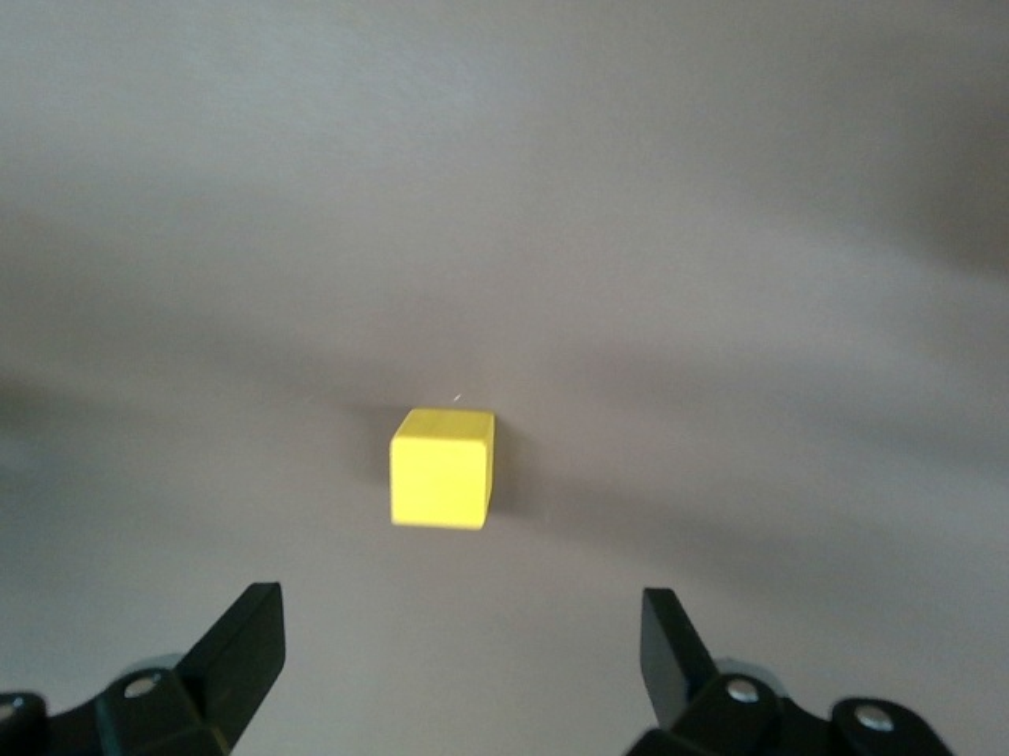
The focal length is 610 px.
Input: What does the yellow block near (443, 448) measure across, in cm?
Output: 5.1 cm
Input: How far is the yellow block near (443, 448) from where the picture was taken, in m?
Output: 0.310 m
